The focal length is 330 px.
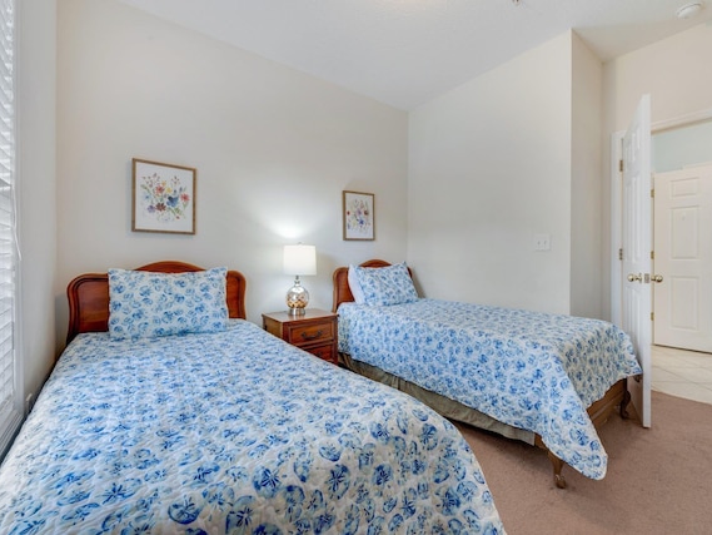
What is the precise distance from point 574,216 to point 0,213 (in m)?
3.19

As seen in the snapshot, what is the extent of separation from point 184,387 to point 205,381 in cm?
7

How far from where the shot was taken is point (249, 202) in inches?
107

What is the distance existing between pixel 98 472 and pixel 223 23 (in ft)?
8.99

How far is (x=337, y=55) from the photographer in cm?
274

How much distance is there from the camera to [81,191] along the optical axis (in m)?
2.08

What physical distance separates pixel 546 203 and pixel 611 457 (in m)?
1.77

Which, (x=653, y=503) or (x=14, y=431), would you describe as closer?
(x=14, y=431)

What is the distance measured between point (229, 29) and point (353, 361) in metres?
2.72

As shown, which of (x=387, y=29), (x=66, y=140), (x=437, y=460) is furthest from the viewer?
(x=387, y=29)

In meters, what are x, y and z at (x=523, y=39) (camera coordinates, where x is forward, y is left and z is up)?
(2.53, -1.29, 1.75)

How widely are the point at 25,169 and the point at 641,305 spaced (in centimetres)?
331

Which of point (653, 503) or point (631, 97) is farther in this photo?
point (631, 97)

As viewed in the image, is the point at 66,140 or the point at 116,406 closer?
the point at 116,406

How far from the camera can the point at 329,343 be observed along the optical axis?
2.67 m

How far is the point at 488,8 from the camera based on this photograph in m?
2.19

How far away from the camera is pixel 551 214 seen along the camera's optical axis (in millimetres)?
2598

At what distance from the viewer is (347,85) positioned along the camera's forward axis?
3238 millimetres

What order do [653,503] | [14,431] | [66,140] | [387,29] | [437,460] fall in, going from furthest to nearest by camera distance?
[387,29], [66,140], [653,503], [14,431], [437,460]

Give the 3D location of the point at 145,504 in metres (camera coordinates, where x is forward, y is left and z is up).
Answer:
(0.63, 0.39, -0.44)

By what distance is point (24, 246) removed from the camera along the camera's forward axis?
52.3 inches

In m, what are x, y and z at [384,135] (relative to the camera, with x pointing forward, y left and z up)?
(3.61, -0.32, 1.42)

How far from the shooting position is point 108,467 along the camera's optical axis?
0.74 meters
